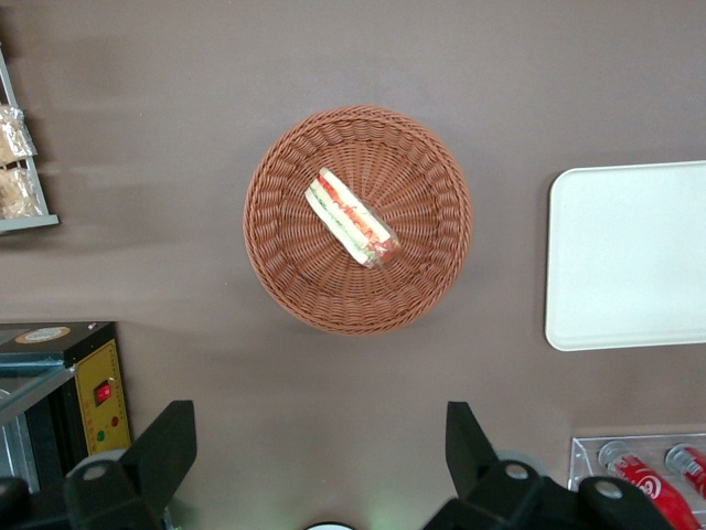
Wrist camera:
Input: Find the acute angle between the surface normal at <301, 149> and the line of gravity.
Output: 58 degrees.
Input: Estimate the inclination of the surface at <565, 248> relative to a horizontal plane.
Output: 0 degrees.
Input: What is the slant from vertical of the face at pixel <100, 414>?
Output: 1 degree.
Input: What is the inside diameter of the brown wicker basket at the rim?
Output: 28cm.
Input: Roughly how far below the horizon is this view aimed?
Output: 79 degrees.
